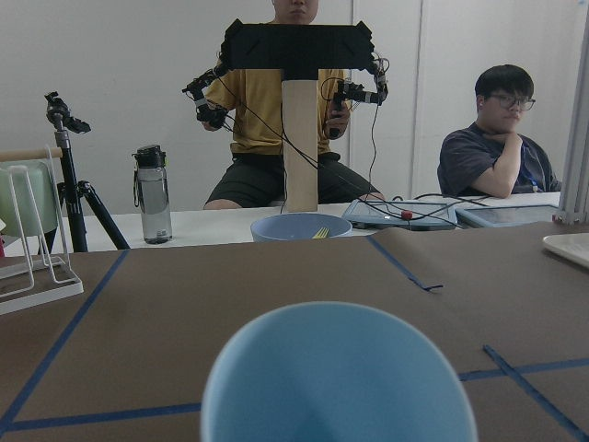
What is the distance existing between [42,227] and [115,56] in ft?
6.806

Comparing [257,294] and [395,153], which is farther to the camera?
[395,153]

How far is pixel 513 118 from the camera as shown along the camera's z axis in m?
1.618

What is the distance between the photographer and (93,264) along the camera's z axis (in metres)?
0.627

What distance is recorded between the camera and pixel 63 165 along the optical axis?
796mm

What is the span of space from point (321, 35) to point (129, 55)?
150.6 cm

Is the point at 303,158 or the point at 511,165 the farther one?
the point at 511,165

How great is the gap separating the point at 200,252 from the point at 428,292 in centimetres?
34.9

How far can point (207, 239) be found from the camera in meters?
1.075

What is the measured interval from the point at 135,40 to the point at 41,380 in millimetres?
2314

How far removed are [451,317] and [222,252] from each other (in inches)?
14.05

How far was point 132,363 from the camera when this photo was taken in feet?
1.272

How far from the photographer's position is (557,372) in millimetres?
363

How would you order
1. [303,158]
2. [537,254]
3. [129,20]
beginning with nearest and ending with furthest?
[537,254], [303,158], [129,20]

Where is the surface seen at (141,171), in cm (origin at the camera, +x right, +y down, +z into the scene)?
(-36.1, -12.1, 100.5)

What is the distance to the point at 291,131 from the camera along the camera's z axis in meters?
1.280

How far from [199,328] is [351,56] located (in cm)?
102.7

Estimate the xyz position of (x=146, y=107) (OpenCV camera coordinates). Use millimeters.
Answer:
(-828, -648, 2391)

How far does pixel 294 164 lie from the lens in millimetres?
1299

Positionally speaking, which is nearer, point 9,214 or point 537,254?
point 9,214

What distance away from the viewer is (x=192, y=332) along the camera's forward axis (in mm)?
438

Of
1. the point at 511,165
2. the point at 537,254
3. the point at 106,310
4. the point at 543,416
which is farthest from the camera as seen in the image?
the point at 511,165

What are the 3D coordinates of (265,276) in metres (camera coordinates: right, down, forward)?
(-0.040, 0.072, 0.575)
